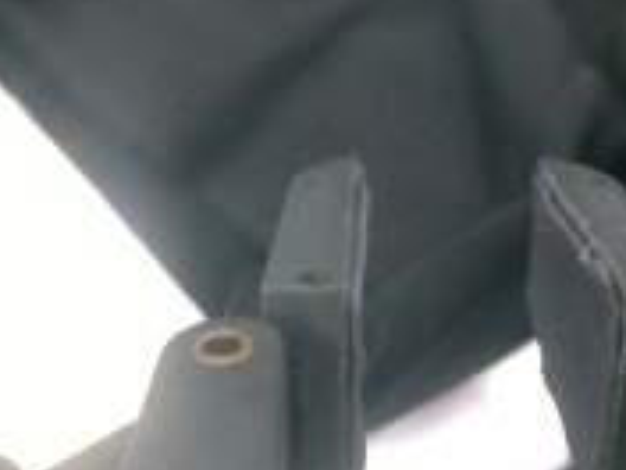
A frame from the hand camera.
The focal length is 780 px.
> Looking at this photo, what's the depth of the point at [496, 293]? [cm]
13.3
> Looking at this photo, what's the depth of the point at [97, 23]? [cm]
17.6
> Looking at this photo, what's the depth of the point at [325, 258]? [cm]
8.0
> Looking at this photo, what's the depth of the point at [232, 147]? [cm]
16.4
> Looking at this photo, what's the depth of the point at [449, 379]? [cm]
12.4
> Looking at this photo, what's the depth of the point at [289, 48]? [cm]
16.9
